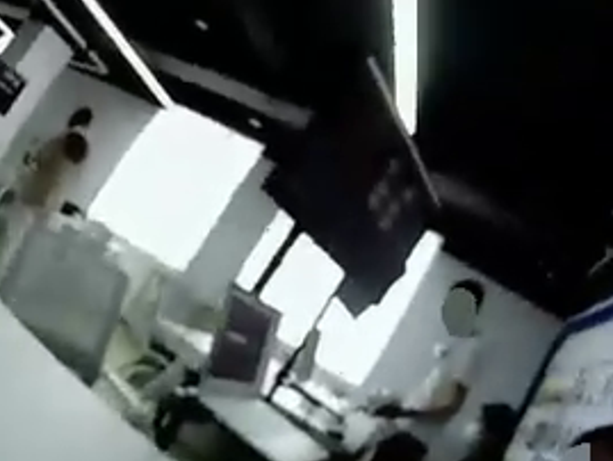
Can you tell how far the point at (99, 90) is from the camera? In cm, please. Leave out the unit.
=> 564.9
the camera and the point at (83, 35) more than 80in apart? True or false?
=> True
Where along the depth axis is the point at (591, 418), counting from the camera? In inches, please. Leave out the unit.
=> 93.8
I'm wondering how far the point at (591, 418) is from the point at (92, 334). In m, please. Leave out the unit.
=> 2.710
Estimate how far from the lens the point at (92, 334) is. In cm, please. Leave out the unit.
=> 151.6
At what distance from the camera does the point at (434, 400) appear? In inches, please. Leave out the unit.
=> 87.7
